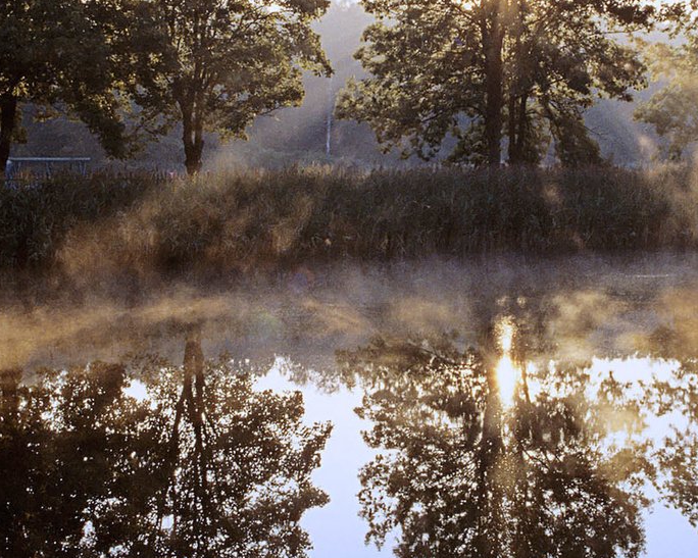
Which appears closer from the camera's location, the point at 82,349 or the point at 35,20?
the point at 82,349

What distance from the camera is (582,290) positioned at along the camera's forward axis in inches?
515

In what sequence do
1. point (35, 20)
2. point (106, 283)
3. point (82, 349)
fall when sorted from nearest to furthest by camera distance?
point (82, 349) < point (106, 283) < point (35, 20)

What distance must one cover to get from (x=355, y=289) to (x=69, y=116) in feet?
60.3

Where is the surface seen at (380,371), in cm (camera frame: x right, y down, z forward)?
(27, 79, 854)

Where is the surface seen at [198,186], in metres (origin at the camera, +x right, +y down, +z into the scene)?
(-2.46, -1.53, 16.60)

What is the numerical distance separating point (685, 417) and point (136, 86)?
24.8 meters

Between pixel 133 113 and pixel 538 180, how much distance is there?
49.0 feet

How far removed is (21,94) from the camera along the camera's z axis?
27.2 metres

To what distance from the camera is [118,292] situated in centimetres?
1294

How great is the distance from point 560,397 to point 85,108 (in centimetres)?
2243

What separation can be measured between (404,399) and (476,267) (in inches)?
319

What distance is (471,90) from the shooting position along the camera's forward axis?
2773 centimetres

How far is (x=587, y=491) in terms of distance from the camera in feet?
18.0

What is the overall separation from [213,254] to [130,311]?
13.6 ft

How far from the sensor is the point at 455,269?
50.2 ft

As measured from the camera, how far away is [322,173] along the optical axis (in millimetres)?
18395

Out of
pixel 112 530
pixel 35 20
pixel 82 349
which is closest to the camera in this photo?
pixel 112 530

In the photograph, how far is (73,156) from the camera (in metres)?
58.5

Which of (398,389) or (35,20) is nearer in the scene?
(398,389)

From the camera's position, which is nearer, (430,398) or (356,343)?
(430,398)

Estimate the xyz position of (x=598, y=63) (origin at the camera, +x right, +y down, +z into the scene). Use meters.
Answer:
(6.86, -5.92, 26.84)

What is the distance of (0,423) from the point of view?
6881 millimetres
